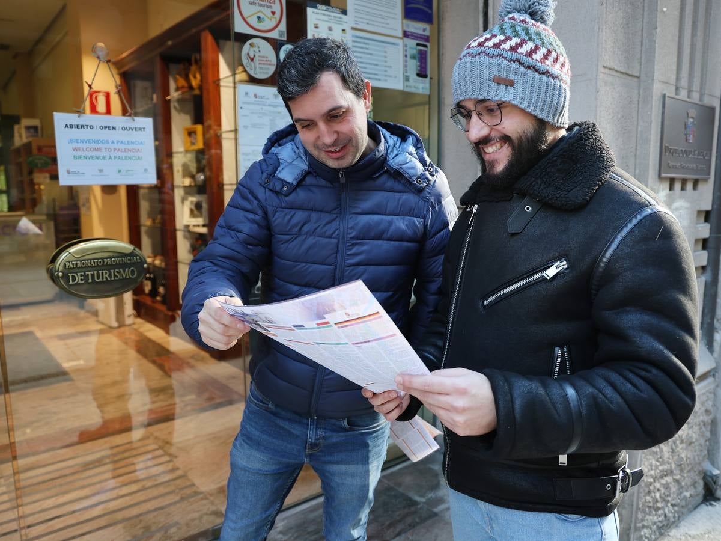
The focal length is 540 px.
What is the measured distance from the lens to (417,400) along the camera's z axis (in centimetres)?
138

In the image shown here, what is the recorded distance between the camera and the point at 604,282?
993 mm

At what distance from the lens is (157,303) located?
295cm

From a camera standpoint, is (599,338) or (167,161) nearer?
(599,338)

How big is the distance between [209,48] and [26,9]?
0.87m

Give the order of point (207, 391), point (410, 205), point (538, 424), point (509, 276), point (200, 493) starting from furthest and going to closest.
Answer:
point (207, 391)
point (200, 493)
point (410, 205)
point (509, 276)
point (538, 424)

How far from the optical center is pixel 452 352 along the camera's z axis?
4.09 ft

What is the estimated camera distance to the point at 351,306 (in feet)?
2.84

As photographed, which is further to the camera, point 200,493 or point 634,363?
point 200,493

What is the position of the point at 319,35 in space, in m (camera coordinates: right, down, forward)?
(-0.20, -1.15, 2.68)

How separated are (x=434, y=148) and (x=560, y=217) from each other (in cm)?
215

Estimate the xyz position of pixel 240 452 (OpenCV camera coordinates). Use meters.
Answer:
(-0.37, 0.56, 1.69)

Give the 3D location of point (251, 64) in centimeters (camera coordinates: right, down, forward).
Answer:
(-51, -97, 256)

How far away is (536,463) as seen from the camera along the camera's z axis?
1.12 meters

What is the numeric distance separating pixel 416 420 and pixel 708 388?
2.02 m

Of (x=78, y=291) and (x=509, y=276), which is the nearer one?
(x=509, y=276)

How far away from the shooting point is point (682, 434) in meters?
2.62

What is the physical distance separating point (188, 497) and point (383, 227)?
206 cm

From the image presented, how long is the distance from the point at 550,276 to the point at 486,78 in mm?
429

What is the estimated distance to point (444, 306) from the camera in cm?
140

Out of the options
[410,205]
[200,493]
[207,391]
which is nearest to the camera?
[410,205]

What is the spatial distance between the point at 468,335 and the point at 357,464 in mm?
709

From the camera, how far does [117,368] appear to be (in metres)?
3.10
